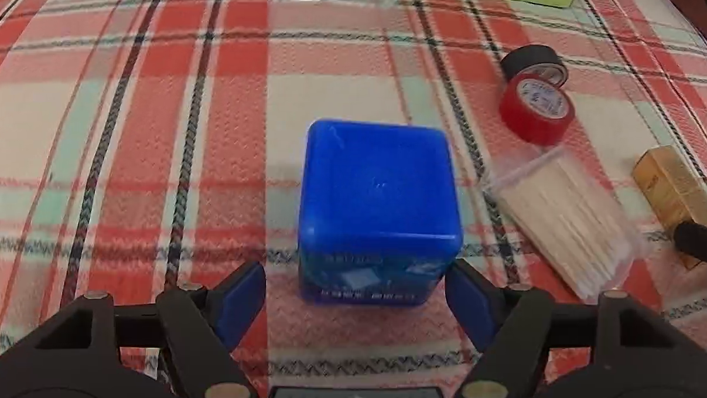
Moving the red tape roll the least distance sideways to touch a side border, which border, right or left, would it touch?
right

If the wrist turned the camera away from the red tape roll, would it be turning right or left?
left

